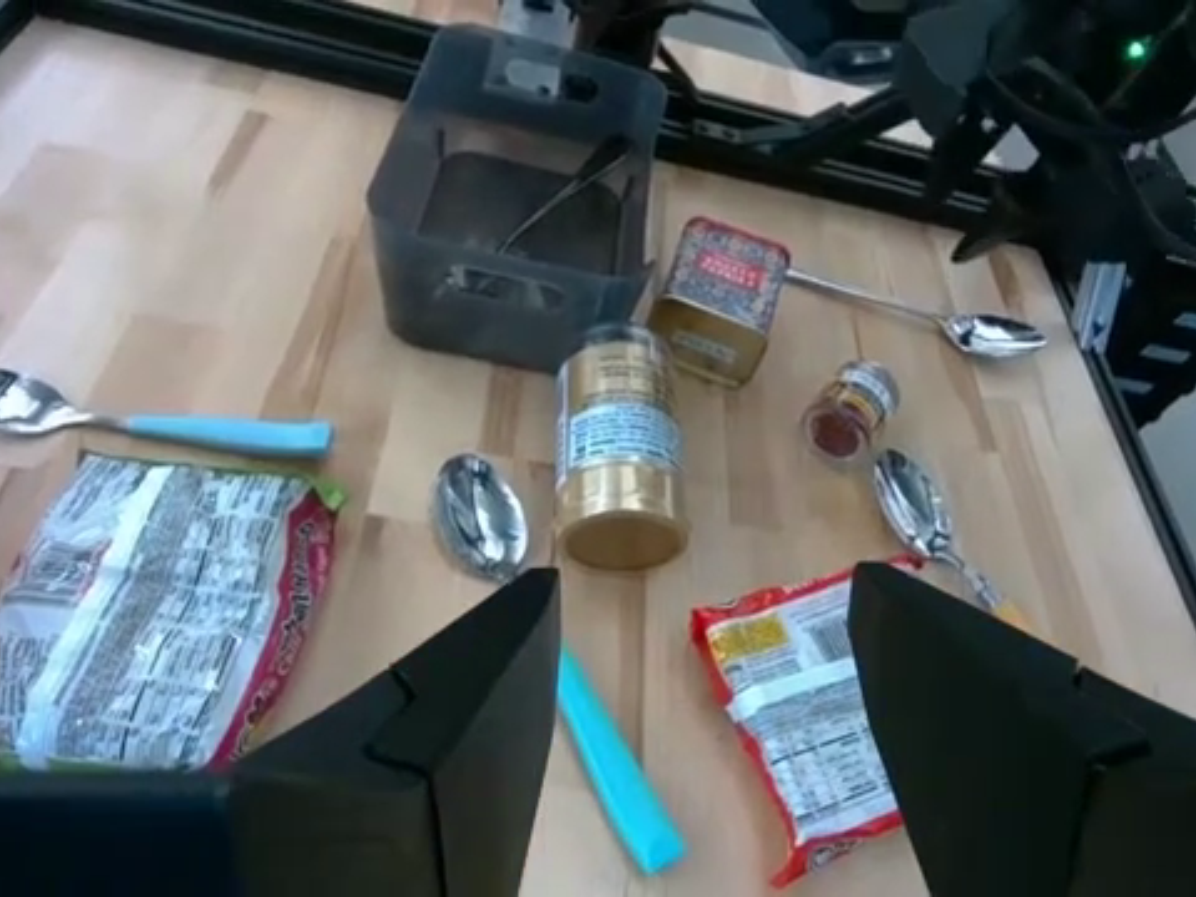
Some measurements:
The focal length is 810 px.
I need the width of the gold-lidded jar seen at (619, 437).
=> 0.056 metres
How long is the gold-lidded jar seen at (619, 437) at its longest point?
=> 0.117 metres
